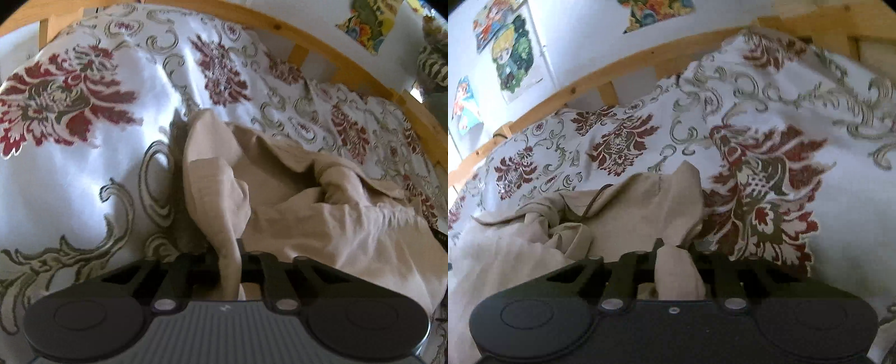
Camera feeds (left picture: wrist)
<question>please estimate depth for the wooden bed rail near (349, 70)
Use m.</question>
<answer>about 0.554 meters</answer>
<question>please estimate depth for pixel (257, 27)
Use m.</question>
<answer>about 0.447 meters</answer>
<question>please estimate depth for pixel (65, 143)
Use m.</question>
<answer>about 0.102 meters</answer>
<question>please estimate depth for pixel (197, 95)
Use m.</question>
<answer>about 0.264 meters</answer>
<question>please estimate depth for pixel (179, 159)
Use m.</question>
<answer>about 0.182 meters</answer>
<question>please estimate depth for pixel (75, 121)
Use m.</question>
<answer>about 0.116 meters</answer>
